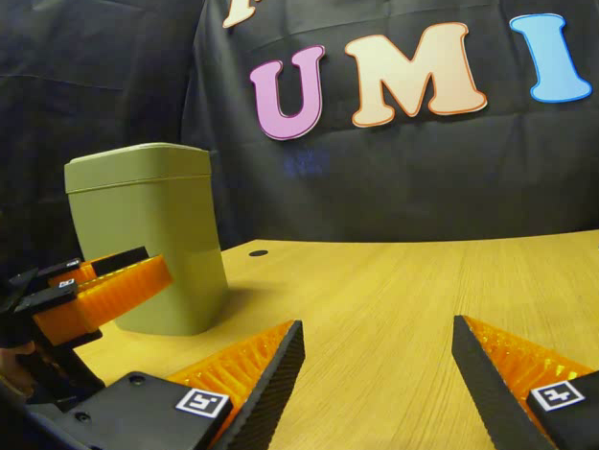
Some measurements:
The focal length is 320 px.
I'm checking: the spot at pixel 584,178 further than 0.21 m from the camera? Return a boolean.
True
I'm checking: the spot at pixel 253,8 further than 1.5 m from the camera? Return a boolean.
False
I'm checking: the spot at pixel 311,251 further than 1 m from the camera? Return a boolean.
False
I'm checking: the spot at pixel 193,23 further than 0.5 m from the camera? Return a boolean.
True
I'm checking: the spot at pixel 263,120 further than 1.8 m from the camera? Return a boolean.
False
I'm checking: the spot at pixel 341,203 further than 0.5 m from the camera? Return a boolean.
True
